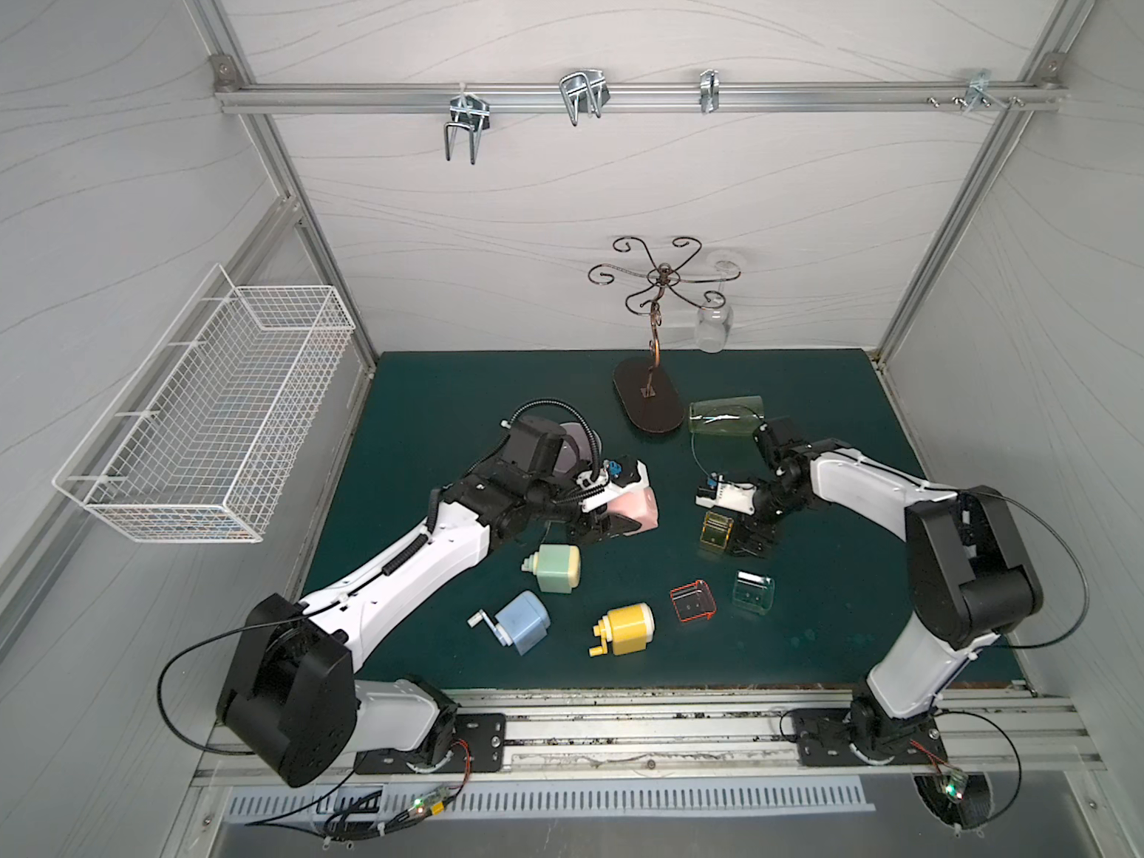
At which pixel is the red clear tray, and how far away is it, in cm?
(694, 601), 87.9 cm
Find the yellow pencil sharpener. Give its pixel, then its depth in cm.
(624, 629), 77.4 cm
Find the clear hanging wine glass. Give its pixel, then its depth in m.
(714, 321), 1.006 m
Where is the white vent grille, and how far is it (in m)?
(488, 801), 0.712 m
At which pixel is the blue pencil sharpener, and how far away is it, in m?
(525, 621), 0.784 m
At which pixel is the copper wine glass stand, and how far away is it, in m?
(648, 388), 1.142 m
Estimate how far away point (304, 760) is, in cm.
40.8
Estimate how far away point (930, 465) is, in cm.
111.8
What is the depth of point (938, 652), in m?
0.532
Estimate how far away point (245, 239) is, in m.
0.844
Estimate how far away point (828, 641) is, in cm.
84.6
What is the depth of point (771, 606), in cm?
84.6
